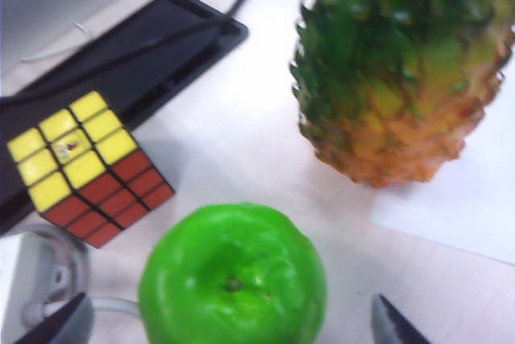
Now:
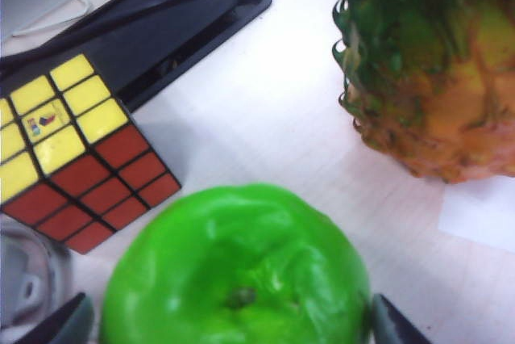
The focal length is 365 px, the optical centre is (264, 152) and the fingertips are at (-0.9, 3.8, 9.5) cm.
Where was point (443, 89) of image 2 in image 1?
[358, 128]
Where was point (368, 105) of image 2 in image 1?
[315, 133]
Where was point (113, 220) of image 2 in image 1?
[121, 221]
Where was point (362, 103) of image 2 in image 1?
[310, 131]
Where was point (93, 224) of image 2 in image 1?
[107, 224]
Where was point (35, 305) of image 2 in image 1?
[64, 288]
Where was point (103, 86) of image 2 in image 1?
[115, 119]
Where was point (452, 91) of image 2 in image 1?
[364, 130]
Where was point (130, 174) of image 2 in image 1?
[137, 185]
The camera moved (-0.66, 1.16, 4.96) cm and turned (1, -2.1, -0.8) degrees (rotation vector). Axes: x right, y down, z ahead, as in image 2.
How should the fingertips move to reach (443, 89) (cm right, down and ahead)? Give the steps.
Match in image 1: (358, 128)
Lens distortion: small
Corrected for the turn = (358, 128) rotated by (-1, 2.1, 0.8) degrees = (373, 136)
Shift in x = 373 − 443 = -70 px
Pixels from centre = 373 − 264 = 109 px
Depth = (focal length × move right − pixels from centre × move ahead) ÷ shift = (365 × (-0.66) − 109 × 4.96) ÷ (-70) = (-240.9 − 540.64) ÷ (-70) = -781.54 ÷ (-70) = 11.2 cm
Right of the camera = (x − centre x) × depth ÷ focal length = (443 − 264) × 11.2 ÷ 365 = 5.5 cm
Down from the camera = (y − centre y) × depth ÷ focal length = (89 − 152) × 11.2 ÷ 365 = -1.9 cm
From the fingertips = (right, down, depth) − fingertips = (5.5, -1.9, 11.2) − (-0.9, 3.8, 9.5) = (6.4, -5.7, 1.7) cm
Between the fingers? no
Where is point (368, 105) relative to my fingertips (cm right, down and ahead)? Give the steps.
Match in image 1: (315, 133)
Lens distortion: small
Corrected for the turn = (315, 133) rotated by (-1, 2.1, 0.8) degrees = (329, 140)
Shift in x = 329 − 368 = -39 px
Pixels from centre = 329 − 264 = 65 px
Depth = (focal length × move right − pixels from centre × move ahead) ÷ shift = (365 × (-0.66) − 65 × 4.96) ÷ (-39) = (-240.9 − 322.4) ÷ (-39) = -563.3 ÷ (-39) = 14.4 cm
Right of the camera = (x − centre x) × depth ÷ focal length = (368 − 264) × 14.4 ÷ 365 = 4.1 cm
Down from the camera = (y − centre y) × depth ÷ focal length = (105 − 152) × 14.4 ÷ 365 = -1.9 cm
From the fingertips = (right, down, depth) − fingertips = (4.1, -1.9, 14.4) − (-0.9, 3.8, 9.5) = (5.0, -5.7, 4.9) cm
Between the fingers? no
